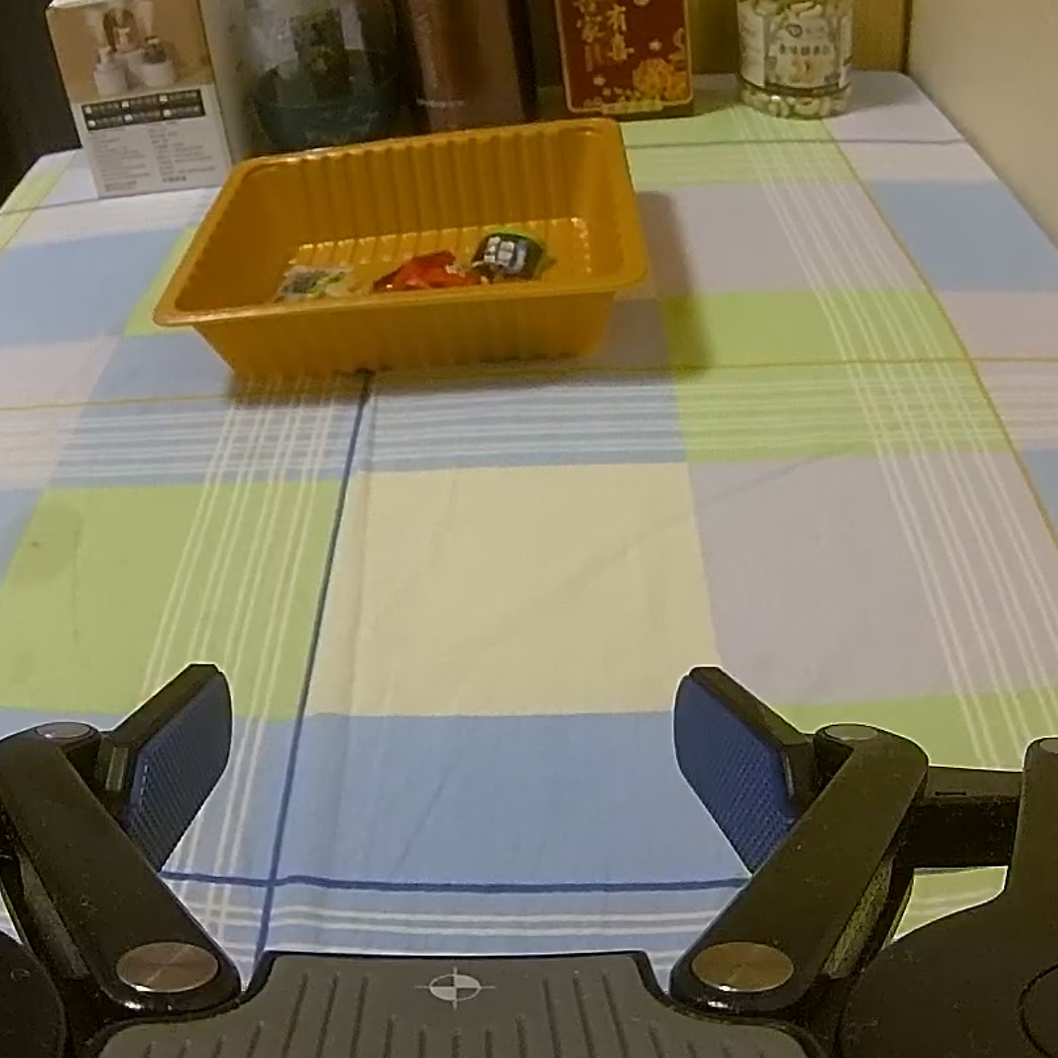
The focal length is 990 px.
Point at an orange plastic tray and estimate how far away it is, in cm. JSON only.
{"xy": [372, 206], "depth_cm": 67.5}
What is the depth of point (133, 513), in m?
0.50
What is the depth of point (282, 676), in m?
0.41
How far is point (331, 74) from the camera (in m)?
0.75
